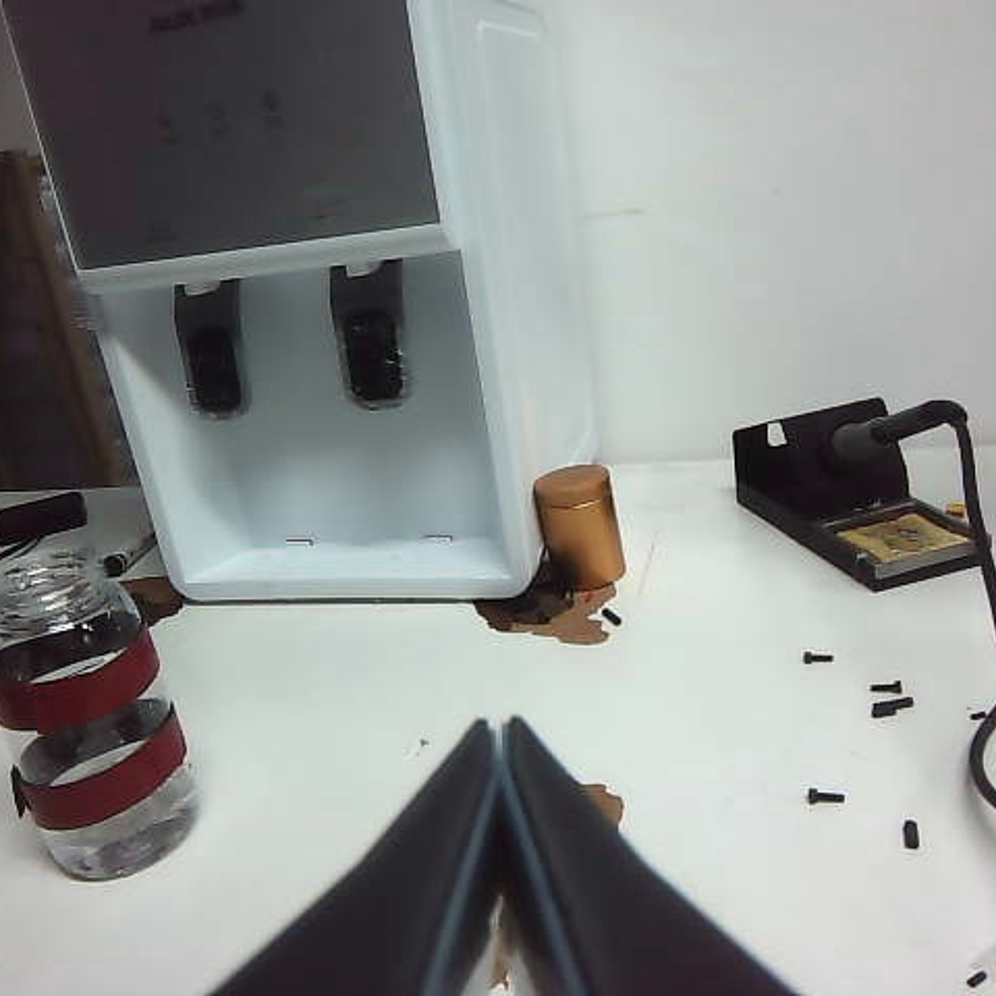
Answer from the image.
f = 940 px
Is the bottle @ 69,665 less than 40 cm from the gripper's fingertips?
yes
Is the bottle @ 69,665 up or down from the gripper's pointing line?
down
